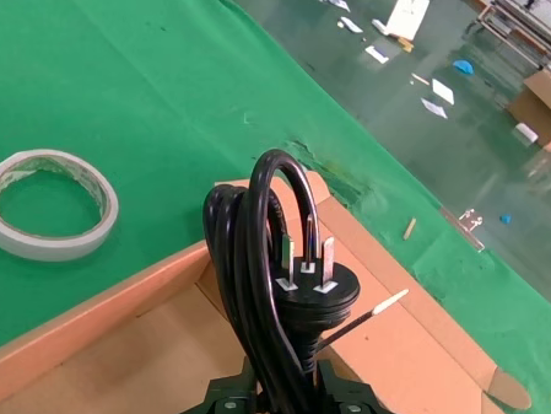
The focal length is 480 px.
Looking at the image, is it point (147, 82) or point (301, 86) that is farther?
point (301, 86)

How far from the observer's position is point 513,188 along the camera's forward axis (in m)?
3.198

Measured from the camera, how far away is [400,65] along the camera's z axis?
3.629 m

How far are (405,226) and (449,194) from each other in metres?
2.213

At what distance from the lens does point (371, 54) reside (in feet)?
11.359

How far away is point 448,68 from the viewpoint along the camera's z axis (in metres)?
4.270

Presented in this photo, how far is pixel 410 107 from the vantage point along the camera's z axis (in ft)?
10.486

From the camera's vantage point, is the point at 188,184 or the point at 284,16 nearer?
the point at 188,184

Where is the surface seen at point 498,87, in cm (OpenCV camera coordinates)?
(216.8, -115.8, 467.9)

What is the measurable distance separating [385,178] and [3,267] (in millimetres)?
465

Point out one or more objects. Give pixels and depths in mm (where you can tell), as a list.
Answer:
- cable (277,253)
- box floor (112,388): 277 mm

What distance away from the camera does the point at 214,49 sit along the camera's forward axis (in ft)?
2.055

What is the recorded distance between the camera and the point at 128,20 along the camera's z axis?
0.567m

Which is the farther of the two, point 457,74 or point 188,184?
point 457,74

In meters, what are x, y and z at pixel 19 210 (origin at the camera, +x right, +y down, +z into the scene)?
(-0.177, 0.003, 0.325)

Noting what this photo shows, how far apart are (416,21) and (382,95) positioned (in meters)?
1.015

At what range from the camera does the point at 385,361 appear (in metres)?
0.361

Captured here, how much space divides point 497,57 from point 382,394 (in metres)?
5.984
